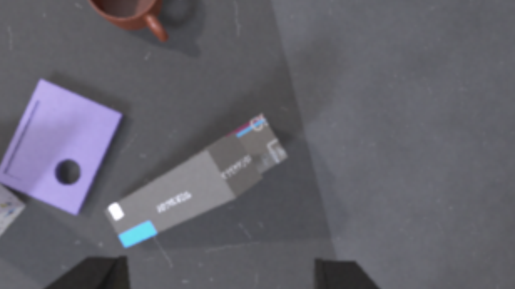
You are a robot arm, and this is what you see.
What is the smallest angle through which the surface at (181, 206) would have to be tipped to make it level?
50 degrees
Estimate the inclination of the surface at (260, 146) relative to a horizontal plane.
0 degrees
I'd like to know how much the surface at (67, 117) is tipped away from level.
0 degrees
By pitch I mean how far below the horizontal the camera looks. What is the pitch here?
85 degrees
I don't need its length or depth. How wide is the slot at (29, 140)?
0.8 in
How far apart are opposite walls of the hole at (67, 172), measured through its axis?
1.1 in
